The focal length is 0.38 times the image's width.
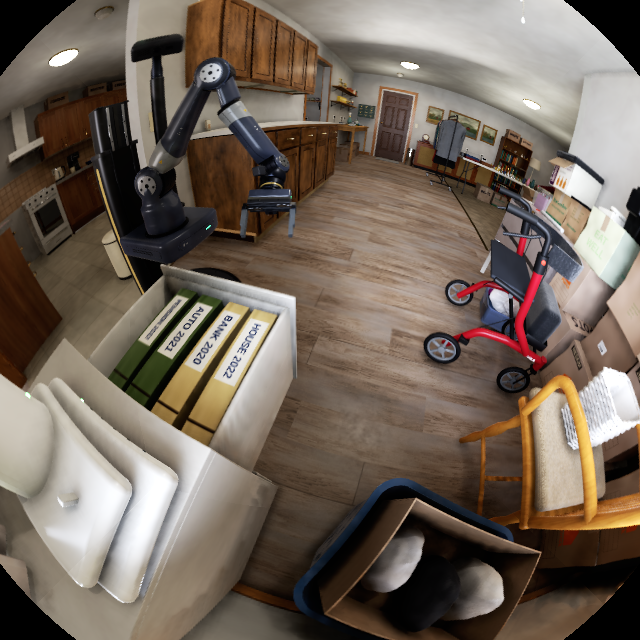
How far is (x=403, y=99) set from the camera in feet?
13.444

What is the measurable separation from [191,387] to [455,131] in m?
5.142

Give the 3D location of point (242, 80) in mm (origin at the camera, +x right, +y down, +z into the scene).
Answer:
(-558, -1723, 1067)

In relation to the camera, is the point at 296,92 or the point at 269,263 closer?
the point at 269,263

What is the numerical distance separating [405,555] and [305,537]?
19.60 inches

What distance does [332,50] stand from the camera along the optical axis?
2370 mm

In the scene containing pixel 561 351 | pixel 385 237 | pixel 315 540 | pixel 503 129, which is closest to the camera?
pixel 315 540

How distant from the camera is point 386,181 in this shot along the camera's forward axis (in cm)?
348.6

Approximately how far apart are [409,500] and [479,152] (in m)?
7.445

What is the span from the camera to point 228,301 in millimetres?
450

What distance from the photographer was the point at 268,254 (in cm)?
170.4

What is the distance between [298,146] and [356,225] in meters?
0.921

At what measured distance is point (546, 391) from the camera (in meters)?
0.438

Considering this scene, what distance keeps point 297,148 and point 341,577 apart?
2449mm

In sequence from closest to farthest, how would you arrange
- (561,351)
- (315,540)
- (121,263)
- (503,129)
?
(315,540)
(561,351)
(121,263)
(503,129)

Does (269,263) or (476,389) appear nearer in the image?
(476,389)

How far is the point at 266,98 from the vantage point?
178.7 cm

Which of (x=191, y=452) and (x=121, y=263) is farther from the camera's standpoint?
(x=121, y=263)

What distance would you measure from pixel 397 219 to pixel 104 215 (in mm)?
4304

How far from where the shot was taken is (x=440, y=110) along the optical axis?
12.981ft

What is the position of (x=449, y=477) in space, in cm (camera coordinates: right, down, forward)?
(53.7, 65.4, 75.7)

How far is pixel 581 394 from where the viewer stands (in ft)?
1.258

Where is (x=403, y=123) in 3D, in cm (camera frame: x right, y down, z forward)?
(217.9, -512.8, 460.0)
